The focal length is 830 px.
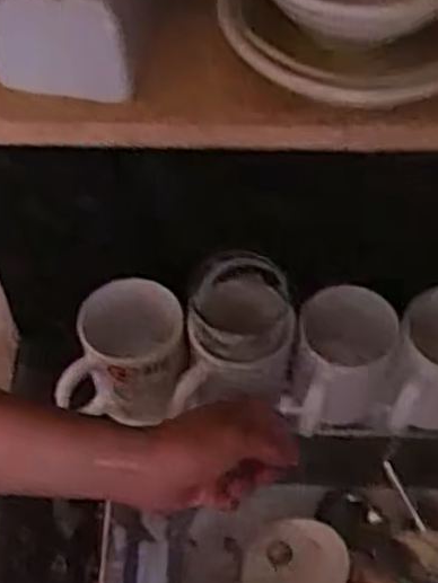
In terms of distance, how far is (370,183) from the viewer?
61.8 centimetres

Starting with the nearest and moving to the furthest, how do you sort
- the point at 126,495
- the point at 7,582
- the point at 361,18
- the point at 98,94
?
the point at 361,18
the point at 98,94
the point at 126,495
the point at 7,582

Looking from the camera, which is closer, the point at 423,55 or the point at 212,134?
the point at 423,55

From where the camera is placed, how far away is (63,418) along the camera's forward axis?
0.543 m

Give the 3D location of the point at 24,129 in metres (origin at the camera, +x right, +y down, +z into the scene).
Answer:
(-0.092, -0.076, 0.398)

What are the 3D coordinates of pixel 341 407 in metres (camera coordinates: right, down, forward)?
(0.097, 0.093, 0.658)

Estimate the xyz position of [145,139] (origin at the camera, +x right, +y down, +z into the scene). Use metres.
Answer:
(-0.035, -0.070, 0.397)

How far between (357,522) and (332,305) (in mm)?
202

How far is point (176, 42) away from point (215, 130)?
2.15 inches

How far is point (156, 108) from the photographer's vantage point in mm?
396

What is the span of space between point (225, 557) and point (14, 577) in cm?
20.0

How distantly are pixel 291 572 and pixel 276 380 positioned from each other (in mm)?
161

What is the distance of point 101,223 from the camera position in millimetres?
627

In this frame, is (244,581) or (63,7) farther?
(244,581)

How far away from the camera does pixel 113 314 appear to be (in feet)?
2.120

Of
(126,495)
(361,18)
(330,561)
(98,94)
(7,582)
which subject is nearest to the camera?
(361,18)

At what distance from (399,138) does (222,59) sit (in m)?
0.094

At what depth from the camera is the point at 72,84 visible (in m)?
0.392

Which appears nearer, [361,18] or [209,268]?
[361,18]

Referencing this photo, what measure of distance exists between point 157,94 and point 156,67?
0.016 metres

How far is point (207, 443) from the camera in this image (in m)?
0.555

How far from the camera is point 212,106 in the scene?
0.399 m

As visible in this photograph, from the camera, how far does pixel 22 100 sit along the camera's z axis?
39.9 cm
